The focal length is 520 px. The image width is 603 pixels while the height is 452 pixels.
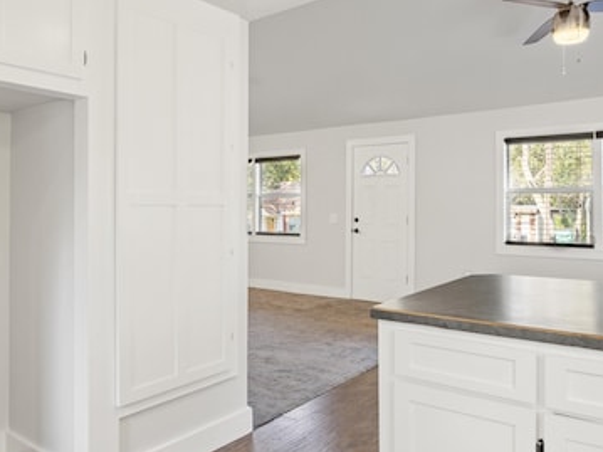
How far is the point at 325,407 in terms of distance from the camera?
3380 mm

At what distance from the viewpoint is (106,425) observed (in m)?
2.30

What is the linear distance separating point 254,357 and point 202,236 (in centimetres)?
201

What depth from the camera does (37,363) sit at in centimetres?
252

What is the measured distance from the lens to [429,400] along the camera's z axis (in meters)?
1.75

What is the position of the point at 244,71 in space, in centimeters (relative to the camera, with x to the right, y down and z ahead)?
(-33, -89, 297)

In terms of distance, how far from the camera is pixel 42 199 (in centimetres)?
248

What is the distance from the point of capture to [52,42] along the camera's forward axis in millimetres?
2080

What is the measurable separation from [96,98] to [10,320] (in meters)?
1.29

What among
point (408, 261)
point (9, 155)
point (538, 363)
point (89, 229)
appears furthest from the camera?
point (408, 261)

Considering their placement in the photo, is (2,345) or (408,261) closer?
(2,345)

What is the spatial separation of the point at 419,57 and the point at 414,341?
3.78 m

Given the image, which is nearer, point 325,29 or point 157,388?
point 157,388

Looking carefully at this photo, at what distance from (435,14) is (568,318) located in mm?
3296

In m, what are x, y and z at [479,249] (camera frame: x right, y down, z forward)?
(2.02, 0.26, 5.94)

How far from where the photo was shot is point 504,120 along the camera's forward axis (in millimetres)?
5696

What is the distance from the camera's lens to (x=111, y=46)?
2284 mm

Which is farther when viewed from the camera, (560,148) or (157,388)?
(560,148)

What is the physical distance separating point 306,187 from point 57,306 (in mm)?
5275

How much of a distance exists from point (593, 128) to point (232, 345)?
4372mm

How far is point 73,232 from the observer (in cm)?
229

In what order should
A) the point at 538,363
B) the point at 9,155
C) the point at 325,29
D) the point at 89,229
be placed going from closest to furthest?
the point at 538,363, the point at 89,229, the point at 9,155, the point at 325,29

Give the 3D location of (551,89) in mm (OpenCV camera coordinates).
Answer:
(2490, -1356, 5150)
